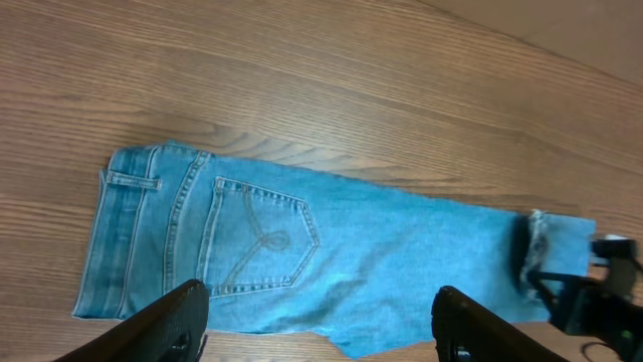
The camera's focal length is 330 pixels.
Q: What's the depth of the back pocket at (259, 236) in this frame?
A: approximately 42.0 centimetres
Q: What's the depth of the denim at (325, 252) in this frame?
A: approximately 44.5 centimetres
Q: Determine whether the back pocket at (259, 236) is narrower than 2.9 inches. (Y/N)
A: N
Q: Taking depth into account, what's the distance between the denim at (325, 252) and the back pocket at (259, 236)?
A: approximately 9.2 centimetres
